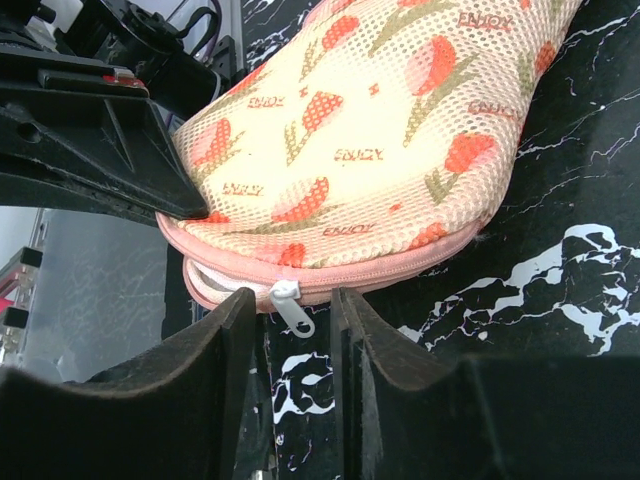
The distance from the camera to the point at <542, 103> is 23.6 centimetres.
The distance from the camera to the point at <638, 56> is 21.2 centimetres.
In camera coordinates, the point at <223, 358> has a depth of 10.1 centimetres.
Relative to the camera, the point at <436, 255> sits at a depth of 15.2 centimetres.
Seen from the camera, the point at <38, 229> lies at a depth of 79.0 centimetres.
